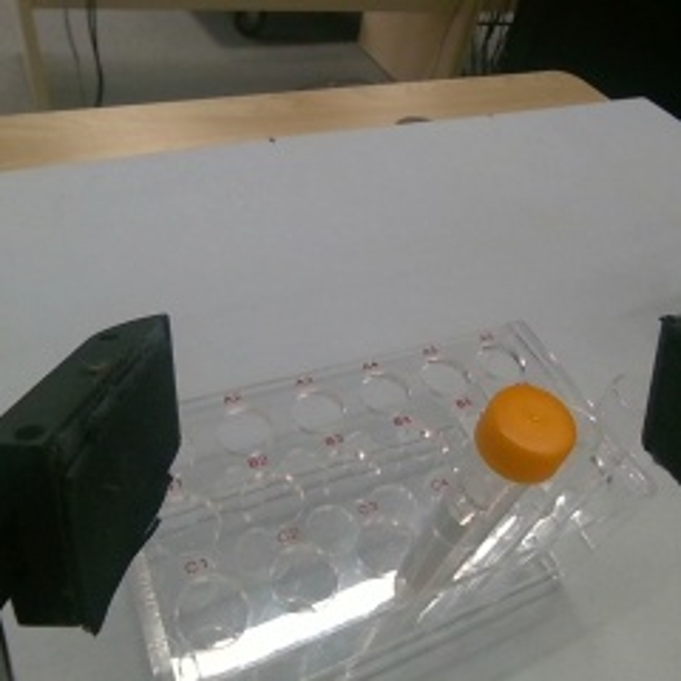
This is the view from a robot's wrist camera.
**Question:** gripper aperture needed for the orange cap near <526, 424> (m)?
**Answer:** Somewhere near 0.020 m.

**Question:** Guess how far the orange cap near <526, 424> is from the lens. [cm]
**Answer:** Around 13.7 cm.

